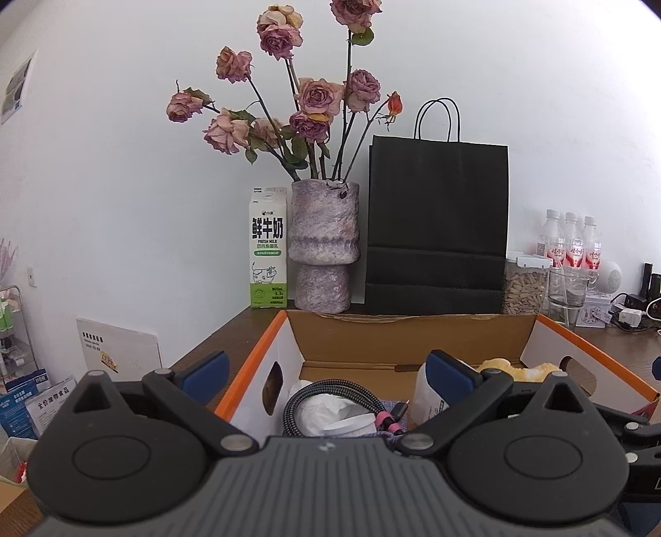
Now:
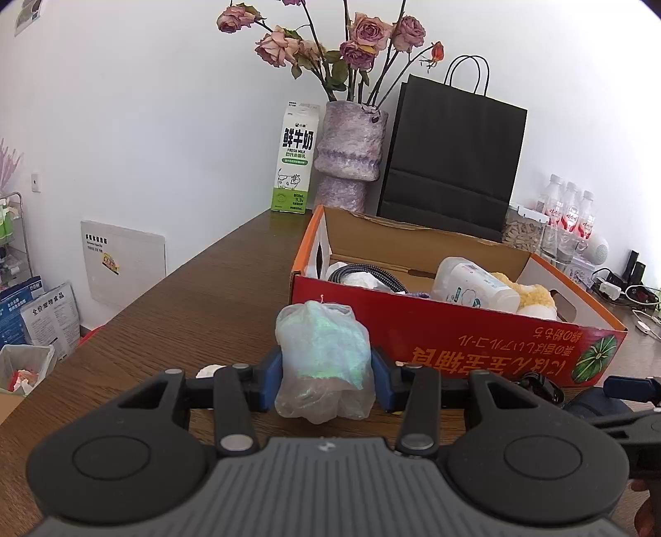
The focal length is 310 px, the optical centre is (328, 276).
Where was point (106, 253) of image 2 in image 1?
[103, 351]
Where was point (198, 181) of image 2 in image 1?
[180, 278]
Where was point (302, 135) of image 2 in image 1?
[271, 223]
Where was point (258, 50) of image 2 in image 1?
[207, 138]
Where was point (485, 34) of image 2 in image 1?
[448, 72]
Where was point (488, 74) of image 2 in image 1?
[458, 116]
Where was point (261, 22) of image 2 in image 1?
[211, 105]
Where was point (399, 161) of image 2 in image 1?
[377, 236]
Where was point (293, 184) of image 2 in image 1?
[270, 278]
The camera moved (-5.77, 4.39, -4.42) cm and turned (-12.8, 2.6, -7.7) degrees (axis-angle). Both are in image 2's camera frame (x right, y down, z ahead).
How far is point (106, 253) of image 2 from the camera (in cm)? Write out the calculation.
Same point in image 1: (103, 351)
Lens distortion: too large to triangulate
Depth by eye ~ 87.0 cm
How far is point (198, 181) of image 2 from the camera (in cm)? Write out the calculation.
Same point in image 1: (180, 278)
Lens distortion: too large to triangulate
Depth by eye ~ 73.4 cm
